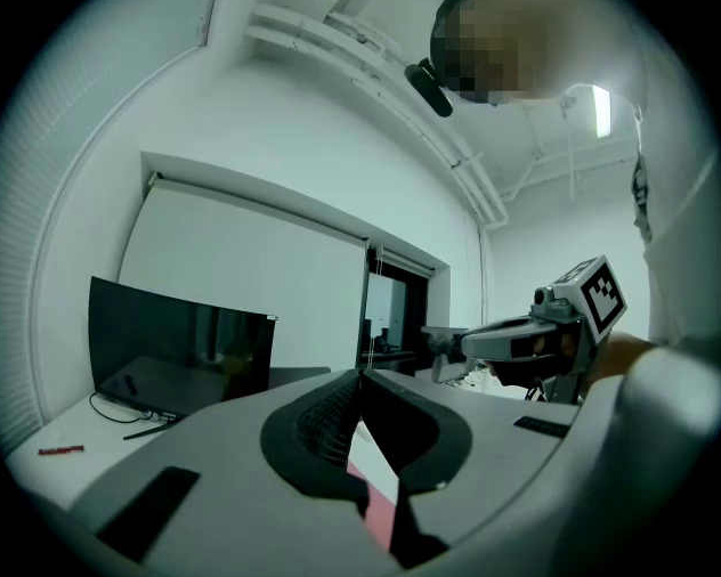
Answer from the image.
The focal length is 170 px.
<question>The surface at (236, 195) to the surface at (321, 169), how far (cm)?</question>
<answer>It comes to 49.5 centimeters.</answer>
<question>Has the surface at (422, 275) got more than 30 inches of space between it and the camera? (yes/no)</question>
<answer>Yes.</answer>
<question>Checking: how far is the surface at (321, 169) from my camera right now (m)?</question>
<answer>0.866 meters.</answer>
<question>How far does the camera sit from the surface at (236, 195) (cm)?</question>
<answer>74.3 centimeters or so.</answer>
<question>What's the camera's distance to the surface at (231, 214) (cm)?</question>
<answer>71.5 centimeters, roughly.</answer>
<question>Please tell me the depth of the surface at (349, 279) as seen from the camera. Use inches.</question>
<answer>The depth is 43.2 inches.</answer>
